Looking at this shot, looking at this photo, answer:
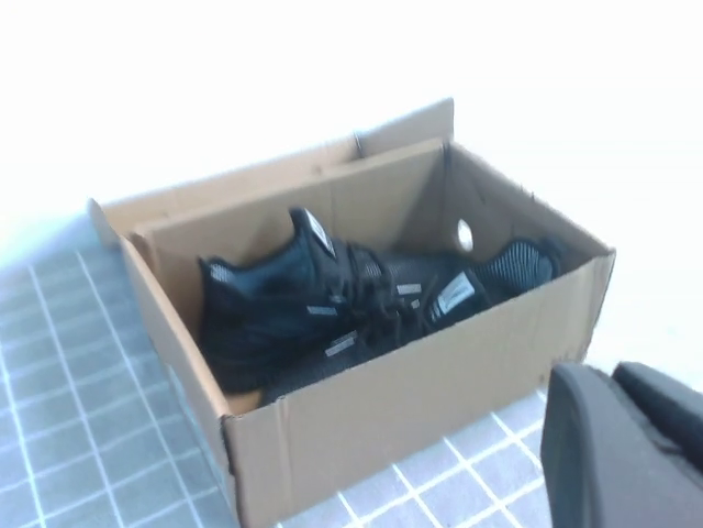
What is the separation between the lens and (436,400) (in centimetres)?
48.9

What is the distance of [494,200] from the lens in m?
0.600

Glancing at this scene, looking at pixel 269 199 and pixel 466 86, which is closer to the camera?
pixel 269 199

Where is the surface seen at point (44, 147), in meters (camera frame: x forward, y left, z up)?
(0.669, 0.302, 0.130)

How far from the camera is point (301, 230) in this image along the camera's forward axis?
53.8cm

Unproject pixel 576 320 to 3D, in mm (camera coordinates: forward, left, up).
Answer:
(526, -179, -33)

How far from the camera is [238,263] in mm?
581

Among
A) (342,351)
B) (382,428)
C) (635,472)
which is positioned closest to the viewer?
(635,472)

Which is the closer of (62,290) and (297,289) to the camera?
(297,289)

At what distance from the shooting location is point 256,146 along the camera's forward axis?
0.774m

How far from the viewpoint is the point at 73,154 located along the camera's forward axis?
0.684 metres

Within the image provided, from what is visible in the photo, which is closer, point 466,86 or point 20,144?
point 20,144

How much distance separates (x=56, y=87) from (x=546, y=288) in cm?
48.9

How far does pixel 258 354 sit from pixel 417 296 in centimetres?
14.7

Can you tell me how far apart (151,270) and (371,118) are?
388mm

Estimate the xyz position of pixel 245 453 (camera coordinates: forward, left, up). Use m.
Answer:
(0.409, 0.063, -0.107)

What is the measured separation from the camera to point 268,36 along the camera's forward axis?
0.706 m

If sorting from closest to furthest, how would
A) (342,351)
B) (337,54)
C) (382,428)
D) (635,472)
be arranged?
1. (635,472)
2. (382,428)
3. (342,351)
4. (337,54)

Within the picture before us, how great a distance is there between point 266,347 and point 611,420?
47.1 centimetres

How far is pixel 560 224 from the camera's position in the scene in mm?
539

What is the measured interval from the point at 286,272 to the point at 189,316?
0.104 meters

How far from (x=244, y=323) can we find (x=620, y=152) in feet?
1.966

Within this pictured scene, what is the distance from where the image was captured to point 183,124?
28.33 inches
